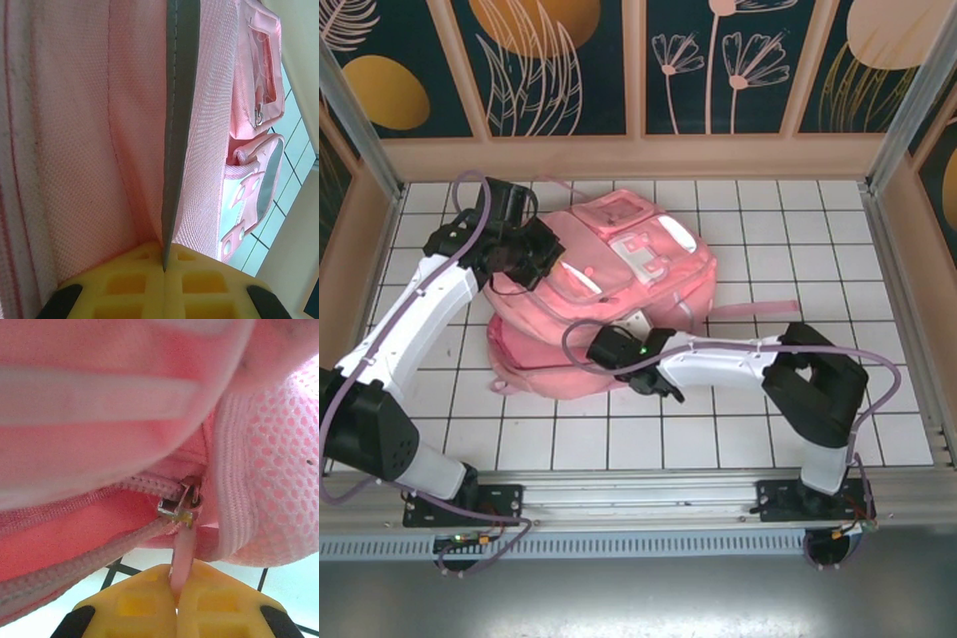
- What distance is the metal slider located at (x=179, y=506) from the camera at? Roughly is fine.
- 3 inches
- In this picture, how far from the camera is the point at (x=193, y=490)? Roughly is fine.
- 3 inches
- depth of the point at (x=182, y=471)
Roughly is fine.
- 3 inches
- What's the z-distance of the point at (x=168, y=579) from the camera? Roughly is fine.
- 3 inches
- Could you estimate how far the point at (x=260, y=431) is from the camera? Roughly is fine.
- 3 inches
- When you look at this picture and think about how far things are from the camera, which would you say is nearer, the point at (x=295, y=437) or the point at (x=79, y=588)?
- The point at (x=295, y=437)
